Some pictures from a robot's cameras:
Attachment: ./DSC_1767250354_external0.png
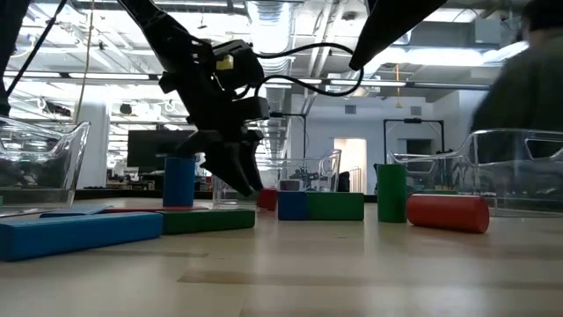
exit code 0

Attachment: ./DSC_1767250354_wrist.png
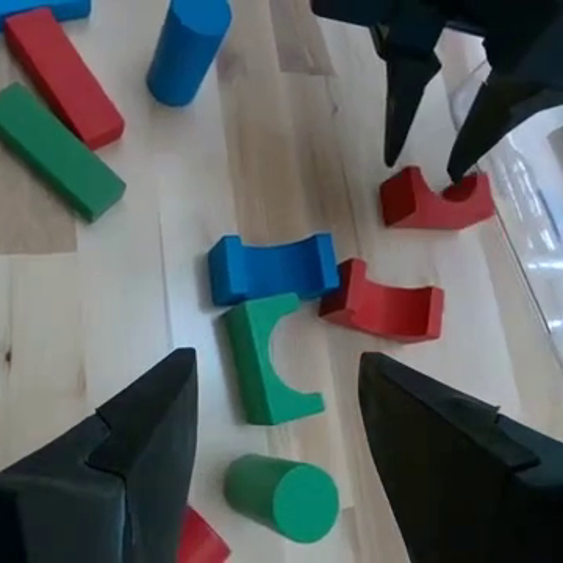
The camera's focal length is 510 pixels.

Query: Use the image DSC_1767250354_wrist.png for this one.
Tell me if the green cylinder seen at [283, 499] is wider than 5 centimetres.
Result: No.
